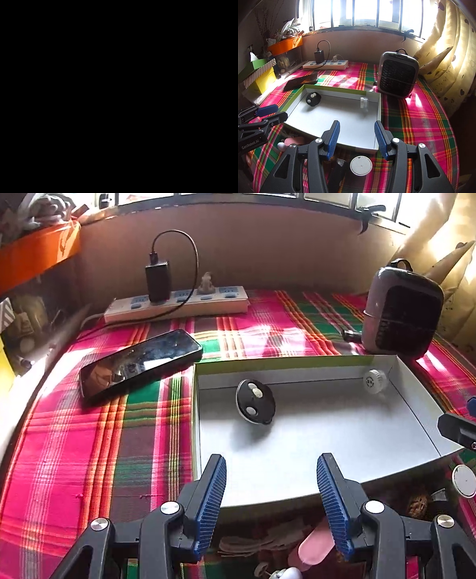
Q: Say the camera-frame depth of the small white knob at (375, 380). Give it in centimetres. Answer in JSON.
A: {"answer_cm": 24.2}
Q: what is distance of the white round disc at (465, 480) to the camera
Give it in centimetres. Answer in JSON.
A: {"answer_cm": 13.1}
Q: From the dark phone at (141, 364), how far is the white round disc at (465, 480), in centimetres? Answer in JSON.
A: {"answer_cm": 36.0}
